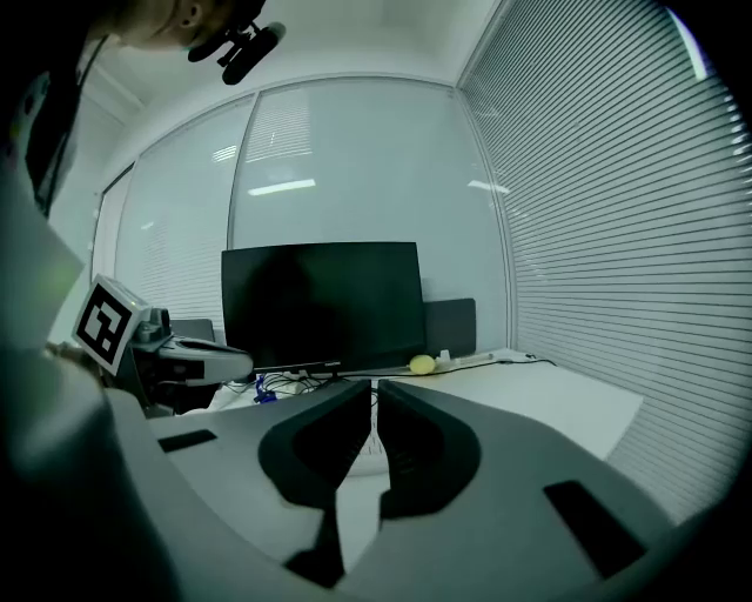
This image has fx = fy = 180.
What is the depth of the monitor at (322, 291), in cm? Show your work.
Real span ≈ 38.0 cm
Edges: (320, 243), (326, 371)
Span in pixels = √((326 - 320)² + (371 - 243)²) = 128 px
Depth = focal length × real span / span in pixels = 180 × 38.0 / 128 = 53.4 cm
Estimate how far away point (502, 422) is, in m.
0.051
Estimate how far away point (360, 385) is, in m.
0.101
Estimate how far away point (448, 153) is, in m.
0.736
